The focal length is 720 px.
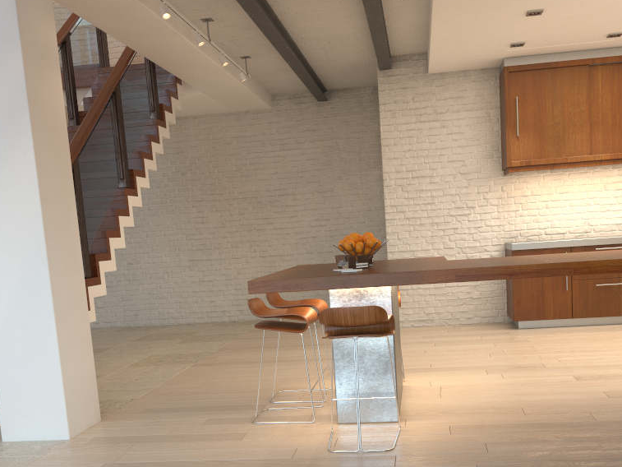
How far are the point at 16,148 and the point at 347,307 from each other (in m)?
2.20

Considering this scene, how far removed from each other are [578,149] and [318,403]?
14.4 ft

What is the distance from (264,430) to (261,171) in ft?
20.4

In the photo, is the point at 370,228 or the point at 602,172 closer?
the point at 602,172

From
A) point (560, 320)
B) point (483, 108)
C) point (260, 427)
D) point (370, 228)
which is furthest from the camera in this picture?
point (370, 228)

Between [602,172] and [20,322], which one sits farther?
[602,172]

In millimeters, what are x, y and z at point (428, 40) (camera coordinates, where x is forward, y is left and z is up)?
(7418, -1168, 1881)

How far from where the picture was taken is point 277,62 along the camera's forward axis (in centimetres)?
823

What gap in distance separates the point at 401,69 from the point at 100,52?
11.5 ft

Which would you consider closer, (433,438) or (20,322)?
(433,438)

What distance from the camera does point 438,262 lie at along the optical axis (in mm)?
4542

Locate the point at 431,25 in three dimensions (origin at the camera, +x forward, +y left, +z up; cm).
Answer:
(629, -102, 172)

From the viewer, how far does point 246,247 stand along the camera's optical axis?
10.1 meters

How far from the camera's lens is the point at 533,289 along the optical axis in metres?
7.47

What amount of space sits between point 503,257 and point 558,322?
330 cm

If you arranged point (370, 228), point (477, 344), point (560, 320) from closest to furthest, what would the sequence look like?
point (477, 344) → point (560, 320) → point (370, 228)

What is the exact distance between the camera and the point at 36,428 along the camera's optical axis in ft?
14.2

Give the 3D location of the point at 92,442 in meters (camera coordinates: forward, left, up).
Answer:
(4.20, 1.31, -1.25)

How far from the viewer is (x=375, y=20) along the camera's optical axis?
6.39 metres

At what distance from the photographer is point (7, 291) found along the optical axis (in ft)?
14.3

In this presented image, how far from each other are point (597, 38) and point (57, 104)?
506 cm

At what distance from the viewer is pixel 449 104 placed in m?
8.18

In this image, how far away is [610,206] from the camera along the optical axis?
26.0ft
